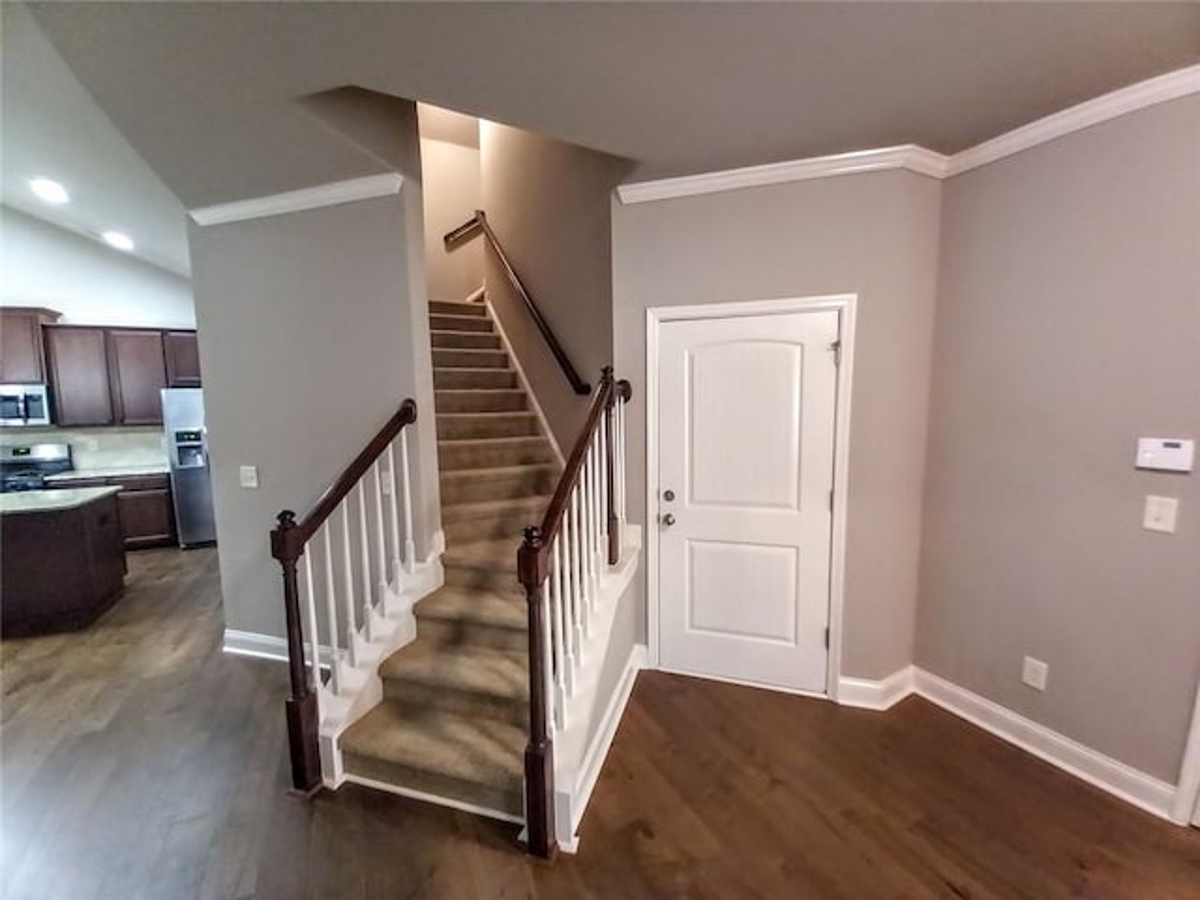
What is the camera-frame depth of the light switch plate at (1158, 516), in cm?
183.6
